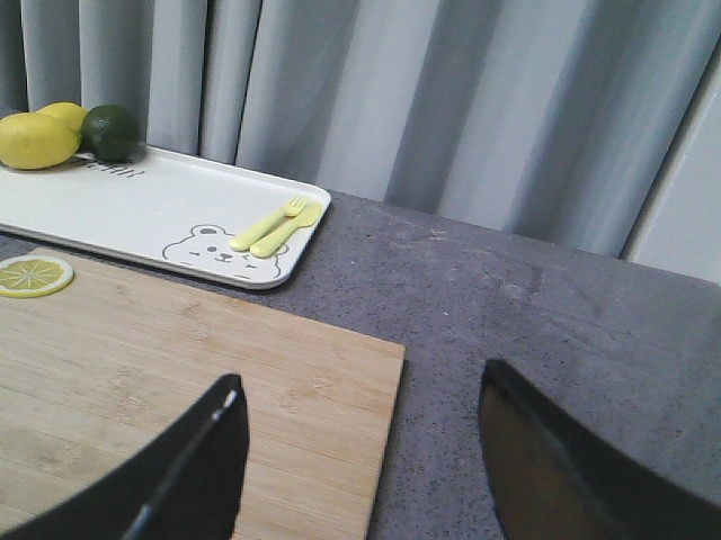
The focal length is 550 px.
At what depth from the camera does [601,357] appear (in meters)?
0.519

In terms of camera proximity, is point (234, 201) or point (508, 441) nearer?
point (508, 441)

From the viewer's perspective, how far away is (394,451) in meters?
0.370

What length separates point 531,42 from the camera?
67.1 cm

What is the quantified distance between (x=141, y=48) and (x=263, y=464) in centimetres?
66.4

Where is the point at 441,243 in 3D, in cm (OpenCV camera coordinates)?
(10.3, -1.7, 67.9)

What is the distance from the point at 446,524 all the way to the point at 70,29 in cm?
81.1

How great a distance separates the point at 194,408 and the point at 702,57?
717 millimetres

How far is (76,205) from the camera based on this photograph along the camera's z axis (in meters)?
0.576

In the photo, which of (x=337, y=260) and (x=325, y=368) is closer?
(x=325, y=368)

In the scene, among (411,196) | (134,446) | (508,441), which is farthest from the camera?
(411,196)

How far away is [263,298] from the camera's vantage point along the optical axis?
0.499 m

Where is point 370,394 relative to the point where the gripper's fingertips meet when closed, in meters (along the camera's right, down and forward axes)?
(0.006, 0.065, 0.274)

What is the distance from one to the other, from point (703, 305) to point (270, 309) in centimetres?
52.0

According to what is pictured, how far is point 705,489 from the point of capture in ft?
1.286

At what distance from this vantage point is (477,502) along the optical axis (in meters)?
0.347

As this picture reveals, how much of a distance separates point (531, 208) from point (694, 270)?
0.719 ft

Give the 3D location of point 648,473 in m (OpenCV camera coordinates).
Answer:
(0.038, 0.028, 0.073)

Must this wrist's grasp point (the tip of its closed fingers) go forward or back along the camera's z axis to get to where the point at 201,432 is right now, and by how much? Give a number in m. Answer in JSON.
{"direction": "back", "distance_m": 0.029}

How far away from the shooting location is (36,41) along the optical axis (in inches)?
30.89

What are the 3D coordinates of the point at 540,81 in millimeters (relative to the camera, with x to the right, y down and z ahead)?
(223, -214, 681)

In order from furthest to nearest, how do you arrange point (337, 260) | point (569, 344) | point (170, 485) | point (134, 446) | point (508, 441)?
point (337, 260), point (569, 344), point (134, 446), point (508, 441), point (170, 485)

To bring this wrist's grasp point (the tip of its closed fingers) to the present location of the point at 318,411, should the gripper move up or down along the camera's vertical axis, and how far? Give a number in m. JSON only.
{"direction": "down", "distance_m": 0.070}

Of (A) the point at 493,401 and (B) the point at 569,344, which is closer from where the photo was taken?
(A) the point at 493,401

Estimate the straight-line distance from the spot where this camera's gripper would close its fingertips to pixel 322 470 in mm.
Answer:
230

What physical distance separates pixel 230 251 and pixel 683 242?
22.12 inches

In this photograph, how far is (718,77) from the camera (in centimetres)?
62.8
